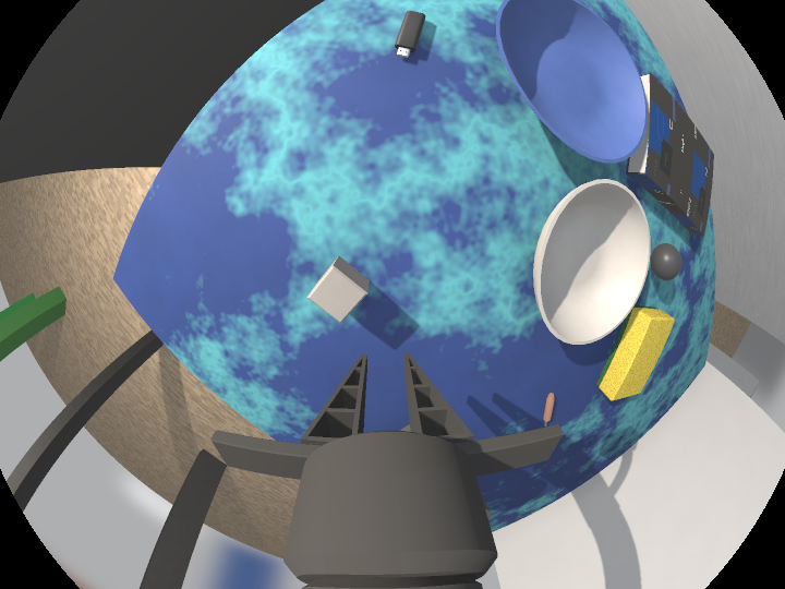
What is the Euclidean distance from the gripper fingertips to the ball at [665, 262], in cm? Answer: roughly 28.5 centimetres
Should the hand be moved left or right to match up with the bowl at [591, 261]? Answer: right
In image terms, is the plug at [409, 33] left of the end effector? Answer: no
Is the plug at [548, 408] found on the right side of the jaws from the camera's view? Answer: yes
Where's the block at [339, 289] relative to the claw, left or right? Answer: left
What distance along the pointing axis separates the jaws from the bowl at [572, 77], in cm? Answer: roughly 5.4 centimetres
